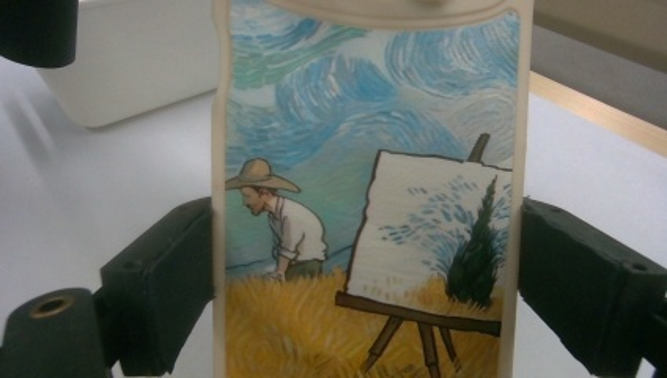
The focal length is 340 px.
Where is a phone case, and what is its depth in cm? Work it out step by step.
Position in the image: (372, 106)
Endpoints: (214, 189), (521, 189)
Apparent size = 521 - 214 = 307 px
Real size ~ 6.9 cm
Distance from the camera = focal length * real size / apparent size = 340 * 6.9 / 307 = 7.6 cm
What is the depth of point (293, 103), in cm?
7.4
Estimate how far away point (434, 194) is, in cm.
7.4
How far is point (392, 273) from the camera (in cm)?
7.6
